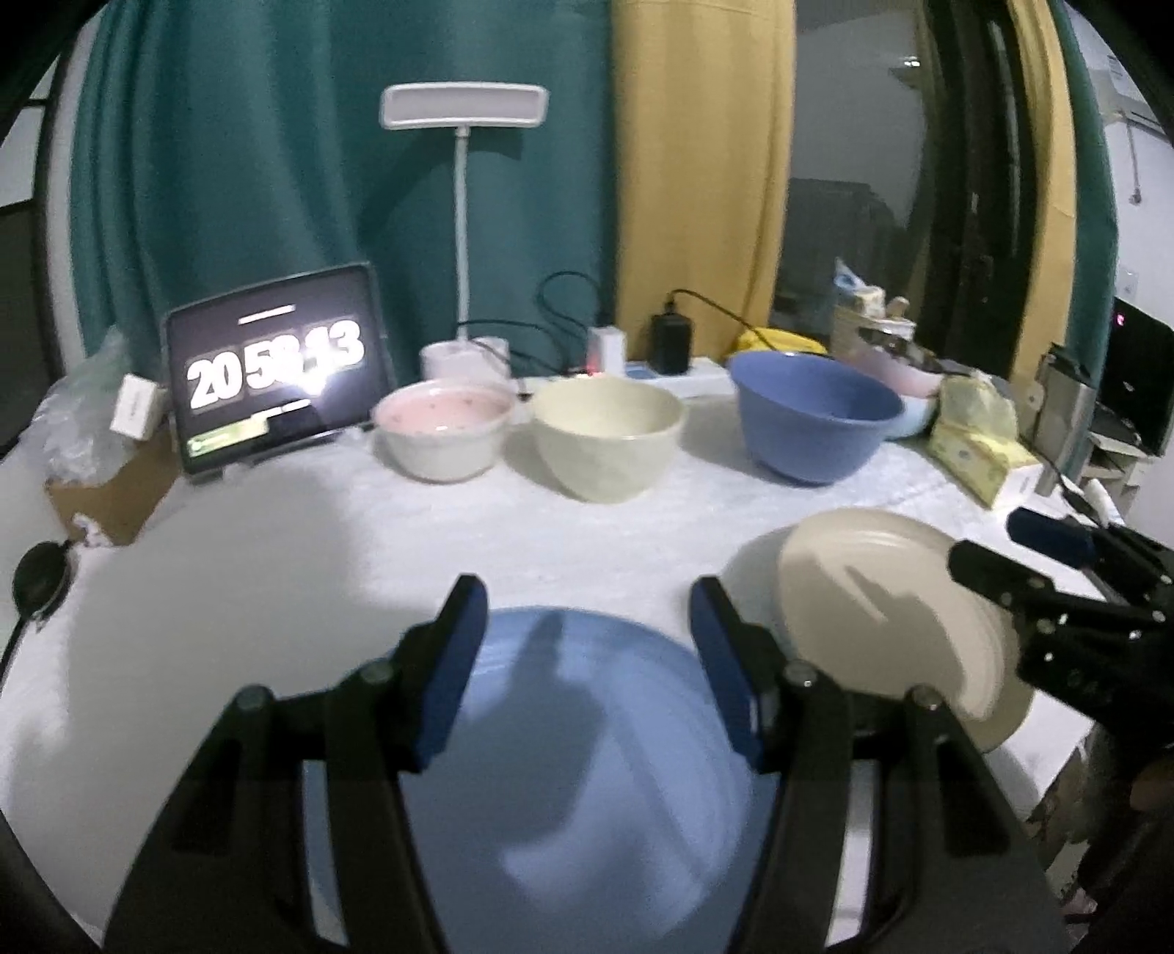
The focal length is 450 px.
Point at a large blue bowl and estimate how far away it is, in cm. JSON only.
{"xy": [817, 419], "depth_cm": 29.2}
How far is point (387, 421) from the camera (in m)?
0.354
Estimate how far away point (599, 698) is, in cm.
19.6
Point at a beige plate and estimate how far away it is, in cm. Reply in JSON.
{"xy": [870, 601], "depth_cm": 23.9}
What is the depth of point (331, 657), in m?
0.207
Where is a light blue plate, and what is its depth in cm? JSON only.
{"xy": [588, 809], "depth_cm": 14.8}
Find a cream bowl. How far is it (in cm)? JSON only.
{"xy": [601, 415], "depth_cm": 39.5}
